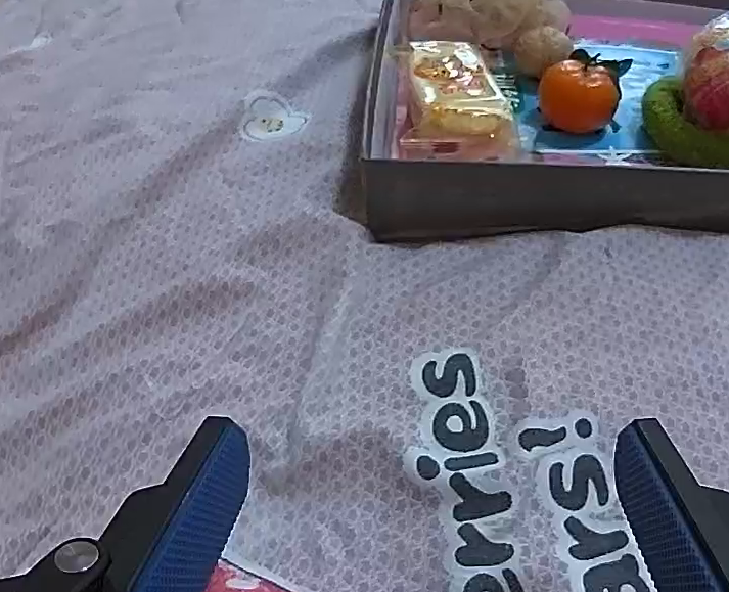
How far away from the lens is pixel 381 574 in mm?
150

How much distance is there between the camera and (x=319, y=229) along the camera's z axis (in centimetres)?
23.8

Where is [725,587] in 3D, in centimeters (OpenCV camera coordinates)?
(4.5, 3.9, 6.5)

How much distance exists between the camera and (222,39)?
1.193 feet

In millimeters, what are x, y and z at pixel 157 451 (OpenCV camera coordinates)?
(-61, 46, 175)

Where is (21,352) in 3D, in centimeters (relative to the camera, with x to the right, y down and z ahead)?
(-12.3, 2.1, 20.2)

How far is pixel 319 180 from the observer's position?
260 mm

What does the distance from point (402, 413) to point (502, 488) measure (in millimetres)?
38

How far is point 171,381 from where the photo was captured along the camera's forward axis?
19.3cm

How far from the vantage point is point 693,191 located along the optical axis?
218mm

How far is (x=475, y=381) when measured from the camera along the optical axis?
0.622 feet

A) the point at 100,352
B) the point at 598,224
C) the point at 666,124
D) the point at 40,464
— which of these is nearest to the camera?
the point at 40,464

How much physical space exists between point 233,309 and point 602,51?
0.267 m

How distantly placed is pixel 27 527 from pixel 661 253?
9.26 inches

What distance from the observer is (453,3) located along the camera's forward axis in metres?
0.317

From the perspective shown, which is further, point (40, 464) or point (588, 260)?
point (588, 260)

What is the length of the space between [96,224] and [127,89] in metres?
0.118

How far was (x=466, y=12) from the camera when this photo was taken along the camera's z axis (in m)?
0.314

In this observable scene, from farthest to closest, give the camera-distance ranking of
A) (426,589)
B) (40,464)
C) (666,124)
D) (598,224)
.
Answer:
(666,124) → (598,224) → (40,464) → (426,589)

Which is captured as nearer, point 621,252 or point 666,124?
point 621,252

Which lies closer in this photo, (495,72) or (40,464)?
(40,464)

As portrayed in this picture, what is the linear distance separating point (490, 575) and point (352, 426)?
58 millimetres

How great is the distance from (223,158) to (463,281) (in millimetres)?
124
